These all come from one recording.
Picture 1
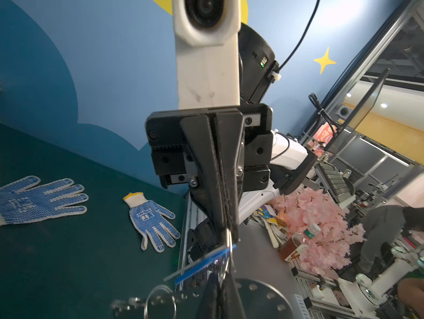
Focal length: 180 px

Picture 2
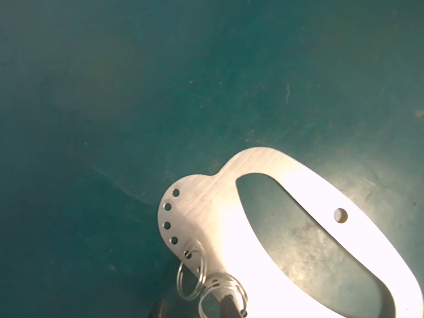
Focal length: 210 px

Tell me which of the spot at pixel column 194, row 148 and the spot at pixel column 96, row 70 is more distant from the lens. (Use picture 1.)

spot at pixel column 96, row 70

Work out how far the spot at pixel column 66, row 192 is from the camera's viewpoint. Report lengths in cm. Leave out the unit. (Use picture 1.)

50

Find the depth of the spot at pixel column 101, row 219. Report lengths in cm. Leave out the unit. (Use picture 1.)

50

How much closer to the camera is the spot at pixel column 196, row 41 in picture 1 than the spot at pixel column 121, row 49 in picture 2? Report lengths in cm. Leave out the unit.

2

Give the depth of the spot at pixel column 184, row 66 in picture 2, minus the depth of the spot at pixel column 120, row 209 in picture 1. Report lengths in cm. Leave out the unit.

-42

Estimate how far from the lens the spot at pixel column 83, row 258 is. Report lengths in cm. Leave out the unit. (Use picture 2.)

11

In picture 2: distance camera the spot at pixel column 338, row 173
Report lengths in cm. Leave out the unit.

13

